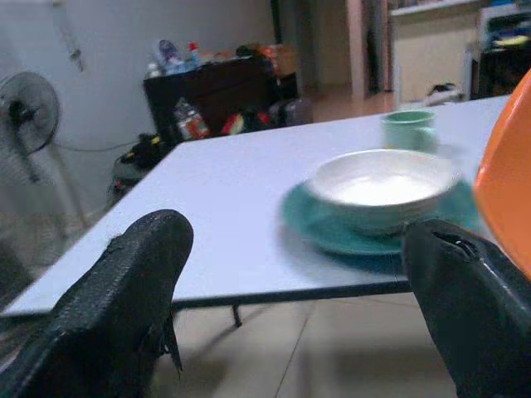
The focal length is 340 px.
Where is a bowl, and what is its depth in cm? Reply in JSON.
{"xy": [380, 190], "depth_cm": 41.2}
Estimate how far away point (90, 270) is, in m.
0.07
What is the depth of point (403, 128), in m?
0.53
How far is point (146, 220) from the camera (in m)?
0.09
